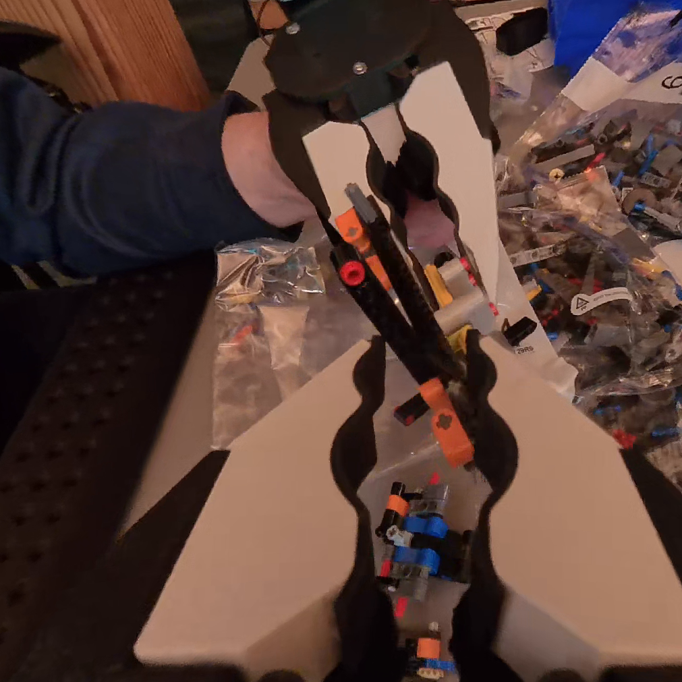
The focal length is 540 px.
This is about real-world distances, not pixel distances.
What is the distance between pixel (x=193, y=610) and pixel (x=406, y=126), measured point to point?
7.8in
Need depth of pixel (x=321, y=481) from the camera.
3.4in
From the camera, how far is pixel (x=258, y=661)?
2.4in
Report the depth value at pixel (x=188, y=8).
124.9in
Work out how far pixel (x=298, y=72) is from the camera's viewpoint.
9.7in
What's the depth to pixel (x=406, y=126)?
8.7in
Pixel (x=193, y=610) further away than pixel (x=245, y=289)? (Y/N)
N
